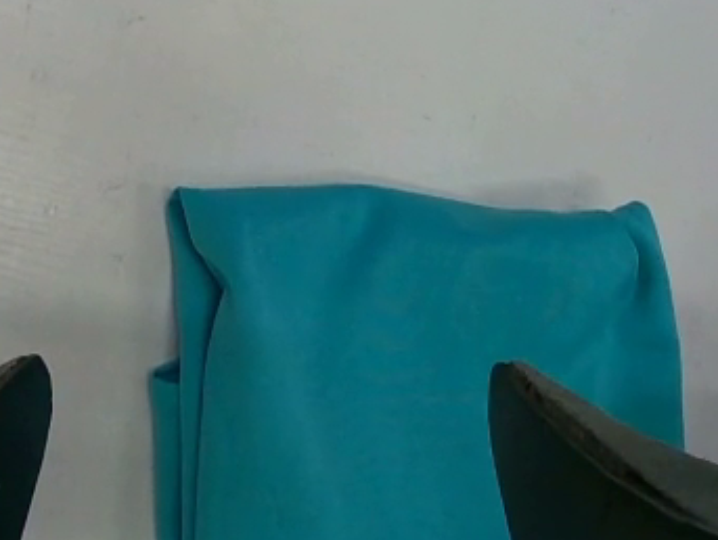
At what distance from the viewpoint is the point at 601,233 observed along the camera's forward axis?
353 millimetres

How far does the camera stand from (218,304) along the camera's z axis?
0.913 feet

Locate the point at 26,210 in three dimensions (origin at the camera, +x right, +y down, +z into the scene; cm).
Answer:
(-10.7, -1.9, 25.7)

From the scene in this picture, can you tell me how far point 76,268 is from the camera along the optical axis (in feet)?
0.88

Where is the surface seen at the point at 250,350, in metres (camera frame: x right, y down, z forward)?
(-0.037, 0.028, 0.280)

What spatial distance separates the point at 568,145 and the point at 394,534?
19.8cm

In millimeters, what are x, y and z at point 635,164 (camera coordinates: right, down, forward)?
(138, -53, 423)

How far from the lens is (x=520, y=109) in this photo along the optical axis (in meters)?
0.38

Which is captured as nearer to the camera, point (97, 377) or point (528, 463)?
point (528, 463)

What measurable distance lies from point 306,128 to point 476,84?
8.8 cm

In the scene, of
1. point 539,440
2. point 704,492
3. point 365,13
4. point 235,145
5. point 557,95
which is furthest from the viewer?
point 557,95

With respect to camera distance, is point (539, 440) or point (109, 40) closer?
point (539, 440)

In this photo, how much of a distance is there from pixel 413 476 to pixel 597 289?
11.1 centimetres

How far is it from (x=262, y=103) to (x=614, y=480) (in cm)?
23.7

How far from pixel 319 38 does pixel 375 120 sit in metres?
0.04

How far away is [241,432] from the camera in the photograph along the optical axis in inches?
11.03

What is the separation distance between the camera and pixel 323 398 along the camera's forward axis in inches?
11.82

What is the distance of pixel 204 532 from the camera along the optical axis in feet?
0.89

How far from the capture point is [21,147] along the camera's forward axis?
0.840ft

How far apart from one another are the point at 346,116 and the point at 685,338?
0.787 ft

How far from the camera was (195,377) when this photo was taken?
0.915 ft

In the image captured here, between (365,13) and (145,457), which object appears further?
(365,13)

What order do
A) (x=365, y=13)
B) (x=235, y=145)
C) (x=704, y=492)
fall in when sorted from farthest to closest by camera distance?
(x=365, y=13) → (x=235, y=145) → (x=704, y=492)
